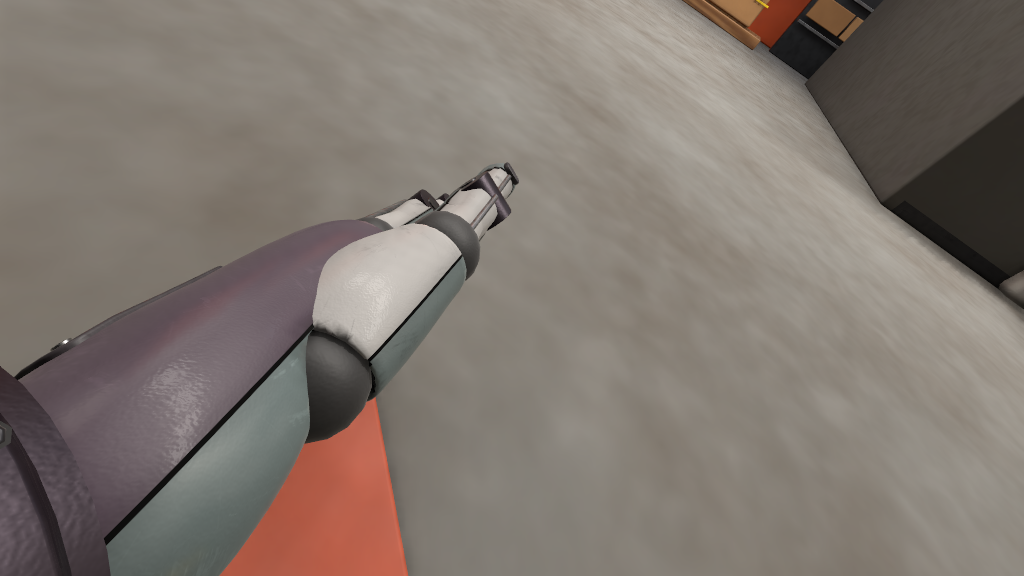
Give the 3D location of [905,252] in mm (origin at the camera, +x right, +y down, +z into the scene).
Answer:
(1057, -95, 1154)

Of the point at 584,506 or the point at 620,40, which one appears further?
the point at 620,40

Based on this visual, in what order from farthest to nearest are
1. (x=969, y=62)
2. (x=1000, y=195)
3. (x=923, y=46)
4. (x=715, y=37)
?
(x=715, y=37) → (x=923, y=46) → (x=969, y=62) → (x=1000, y=195)

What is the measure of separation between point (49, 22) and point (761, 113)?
72.88 inches

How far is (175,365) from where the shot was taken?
5.8 centimetres

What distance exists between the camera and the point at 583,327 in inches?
14.12

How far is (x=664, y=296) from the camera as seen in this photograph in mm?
449

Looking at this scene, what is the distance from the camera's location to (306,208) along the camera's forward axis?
0.30 meters

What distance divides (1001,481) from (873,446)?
253 mm

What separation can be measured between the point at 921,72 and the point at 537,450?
8.735 ft

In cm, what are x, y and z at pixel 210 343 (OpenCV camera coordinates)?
(-4.4, 0.8, 6.3)

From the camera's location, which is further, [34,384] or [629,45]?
[629,45]

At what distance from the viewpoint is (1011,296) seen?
1410 millimetres

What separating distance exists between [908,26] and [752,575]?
3.53 meters

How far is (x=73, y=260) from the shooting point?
21.5cm

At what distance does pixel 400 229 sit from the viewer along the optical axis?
109mm

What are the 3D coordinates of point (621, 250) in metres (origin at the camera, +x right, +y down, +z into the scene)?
(0.120, -0.041, 0.470)

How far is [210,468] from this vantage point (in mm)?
55

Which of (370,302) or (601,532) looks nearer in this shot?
(370,302)

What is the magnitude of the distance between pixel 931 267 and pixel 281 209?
158.5 cm

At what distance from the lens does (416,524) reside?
0.21 meters

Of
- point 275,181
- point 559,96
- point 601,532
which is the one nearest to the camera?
point 601,532

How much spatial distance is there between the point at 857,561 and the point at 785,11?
6.99 metres
